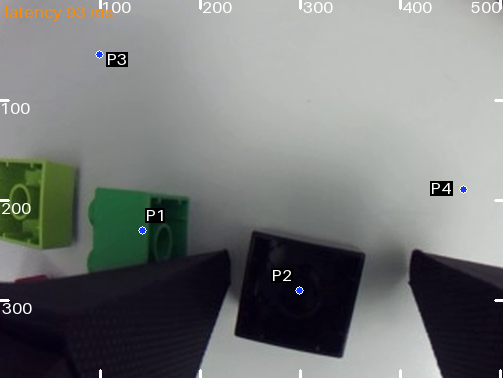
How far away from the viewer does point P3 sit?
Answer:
about 0.141 m
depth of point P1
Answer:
about 0.098 m
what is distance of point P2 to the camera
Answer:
about 0.099 m
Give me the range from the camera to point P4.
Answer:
about 0.110 m
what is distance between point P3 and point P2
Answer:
about 0.124 m
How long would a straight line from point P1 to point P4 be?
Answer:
about 0.104 m
